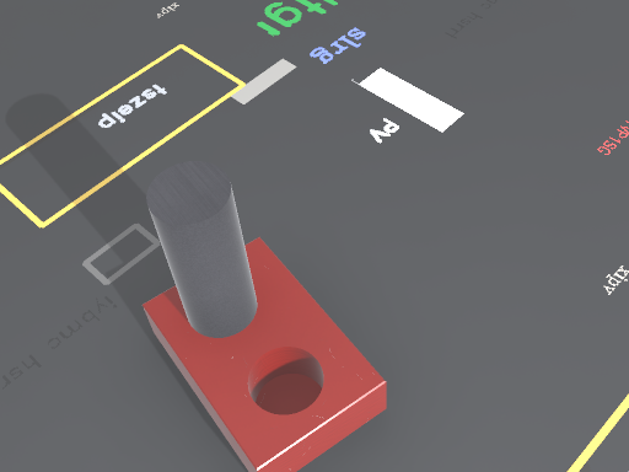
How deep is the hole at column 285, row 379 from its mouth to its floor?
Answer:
1.9 cm.
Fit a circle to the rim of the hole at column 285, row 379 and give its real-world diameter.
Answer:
2.6 cm.
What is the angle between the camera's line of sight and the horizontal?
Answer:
51°.
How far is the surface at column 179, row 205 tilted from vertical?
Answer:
90°.
